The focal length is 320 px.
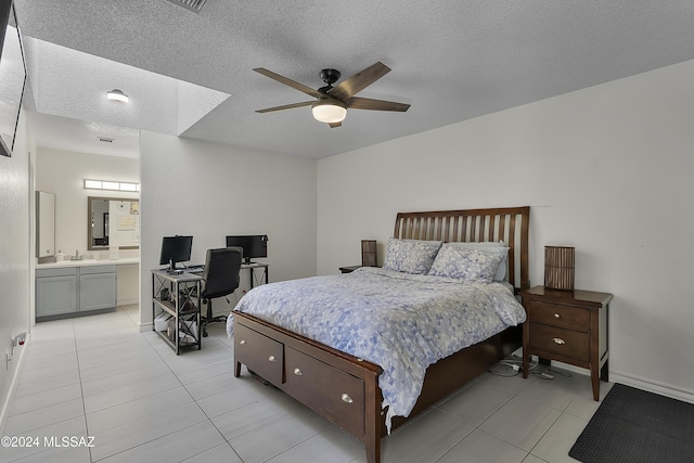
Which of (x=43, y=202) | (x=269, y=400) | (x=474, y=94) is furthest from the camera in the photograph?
(x=43, y=202)

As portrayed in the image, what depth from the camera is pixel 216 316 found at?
471 centimetres

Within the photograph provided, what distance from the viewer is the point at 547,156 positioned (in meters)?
3.16

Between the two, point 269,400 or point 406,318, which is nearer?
point 406,318

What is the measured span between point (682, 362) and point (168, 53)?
447 centimetres

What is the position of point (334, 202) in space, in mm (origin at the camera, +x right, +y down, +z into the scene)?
(-215, -505, 5586)

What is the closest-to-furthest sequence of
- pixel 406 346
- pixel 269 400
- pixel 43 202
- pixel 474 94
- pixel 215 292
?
pixel 406 346, pixel 269 400, pixel 474 94, pixel 215 292, pixel 43 202

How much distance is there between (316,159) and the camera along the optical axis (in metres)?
5.93

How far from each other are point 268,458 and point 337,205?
4.07 meters

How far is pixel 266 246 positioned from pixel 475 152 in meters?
3.28

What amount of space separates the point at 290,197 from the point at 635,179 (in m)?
4.45

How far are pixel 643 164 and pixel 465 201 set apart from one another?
156cm

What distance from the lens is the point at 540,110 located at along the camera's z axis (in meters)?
3.21

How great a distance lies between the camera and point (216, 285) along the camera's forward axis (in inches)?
154

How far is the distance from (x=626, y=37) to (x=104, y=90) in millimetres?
4919

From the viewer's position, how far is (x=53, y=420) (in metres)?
2.22

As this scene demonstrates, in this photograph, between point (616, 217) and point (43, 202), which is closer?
point (616, 217)

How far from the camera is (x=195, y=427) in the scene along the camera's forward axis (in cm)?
212

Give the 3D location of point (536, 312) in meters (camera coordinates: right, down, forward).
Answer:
(1.61, 0.69, 2.76)

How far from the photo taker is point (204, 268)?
3934 millimetres

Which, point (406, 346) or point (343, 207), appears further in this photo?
point (343, 207)

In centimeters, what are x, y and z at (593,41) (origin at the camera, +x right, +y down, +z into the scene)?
(168, -129, 221)

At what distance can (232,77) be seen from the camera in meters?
2.69
